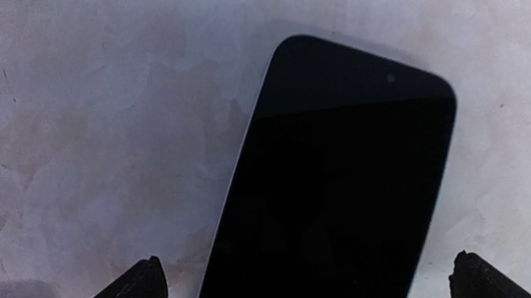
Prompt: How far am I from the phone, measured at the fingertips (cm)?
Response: approx. 2.6 cm

